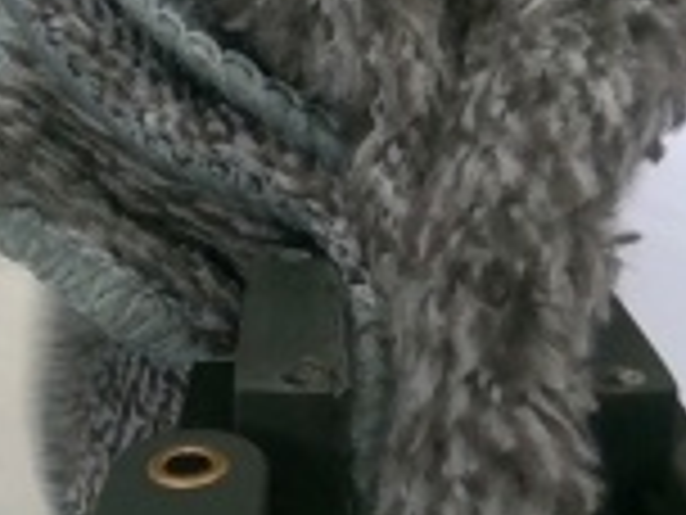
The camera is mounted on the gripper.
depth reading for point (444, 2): 9.2 centimeters
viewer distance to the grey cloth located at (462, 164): 8.1 centimeters
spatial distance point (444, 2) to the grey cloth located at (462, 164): 1.9 centimeters
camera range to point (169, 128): 9.4 centimeters
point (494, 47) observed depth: 8.5 centimeters
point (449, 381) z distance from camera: 7.5 centimeters
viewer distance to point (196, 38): 9.1 centimeters
